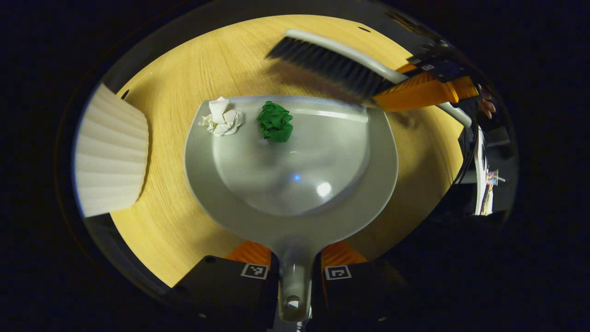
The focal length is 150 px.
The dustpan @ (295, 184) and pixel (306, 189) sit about 0.014 meters from each other.
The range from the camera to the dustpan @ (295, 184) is 0.163 meters.
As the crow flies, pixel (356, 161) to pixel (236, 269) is 0.170 meters.
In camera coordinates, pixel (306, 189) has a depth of 0.163 meters.
